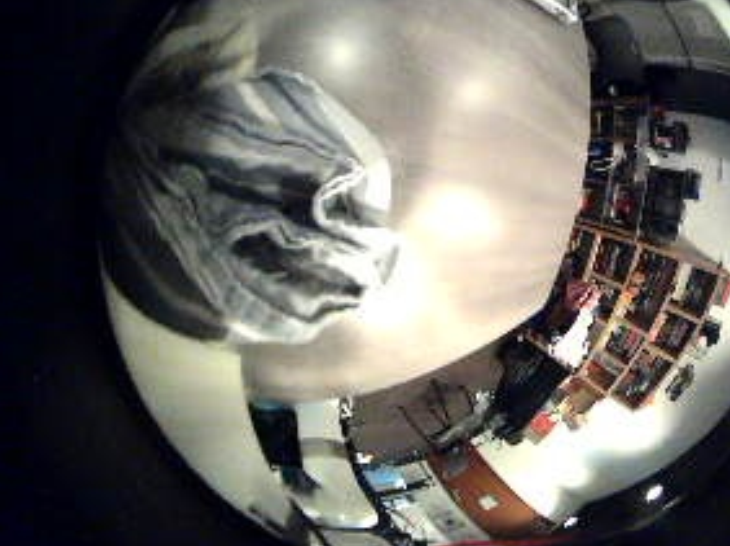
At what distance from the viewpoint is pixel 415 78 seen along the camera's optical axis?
0.135 metres

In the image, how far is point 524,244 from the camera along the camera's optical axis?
0.809ft

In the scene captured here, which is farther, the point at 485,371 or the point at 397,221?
the point at 485,371

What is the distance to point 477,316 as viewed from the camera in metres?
0.301

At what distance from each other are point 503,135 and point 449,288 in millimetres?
230

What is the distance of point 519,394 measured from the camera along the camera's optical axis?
1745 mm

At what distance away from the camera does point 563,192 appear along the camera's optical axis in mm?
207

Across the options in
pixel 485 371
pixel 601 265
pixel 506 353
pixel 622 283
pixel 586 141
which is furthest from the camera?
pixel 485 371

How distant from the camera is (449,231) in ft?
0.722

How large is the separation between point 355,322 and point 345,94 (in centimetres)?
25.7

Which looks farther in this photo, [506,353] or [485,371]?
[485,371]

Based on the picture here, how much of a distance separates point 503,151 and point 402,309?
0.257 metres

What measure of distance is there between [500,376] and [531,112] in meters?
2.972

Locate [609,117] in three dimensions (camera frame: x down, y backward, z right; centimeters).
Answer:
(-126.1, -34.1, 195.2)

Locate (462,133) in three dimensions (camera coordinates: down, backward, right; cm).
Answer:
(-15.9, -16.3, 9.9)

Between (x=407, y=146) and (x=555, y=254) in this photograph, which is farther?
(x=555, y=254)

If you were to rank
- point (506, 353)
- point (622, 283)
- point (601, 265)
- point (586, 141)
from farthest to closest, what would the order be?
point (506, 353) → point (601, 265) → point (622, 283) → point (586, 141)

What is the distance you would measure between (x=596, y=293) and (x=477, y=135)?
4.615 ft

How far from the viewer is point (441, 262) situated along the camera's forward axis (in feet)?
0.786

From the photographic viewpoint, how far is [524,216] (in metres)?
0.222

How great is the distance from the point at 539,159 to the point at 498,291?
240mm

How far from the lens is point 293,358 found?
0.929ft

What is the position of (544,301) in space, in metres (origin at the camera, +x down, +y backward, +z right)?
(0.097, -0.335, 0.409)
